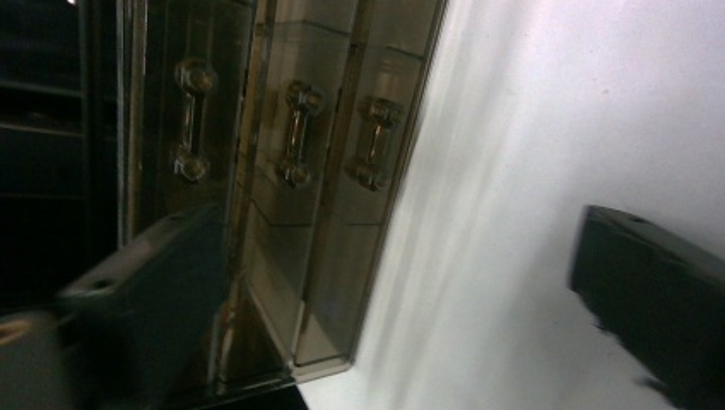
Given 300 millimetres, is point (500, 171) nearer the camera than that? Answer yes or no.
Yes
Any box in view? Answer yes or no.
Yes
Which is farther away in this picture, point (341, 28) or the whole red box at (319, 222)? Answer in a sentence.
I don't see the whole red box anywhere in the frame.
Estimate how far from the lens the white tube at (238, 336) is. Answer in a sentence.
I don't see any white tube in this image.
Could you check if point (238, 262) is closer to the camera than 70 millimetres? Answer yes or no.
No
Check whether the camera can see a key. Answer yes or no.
No
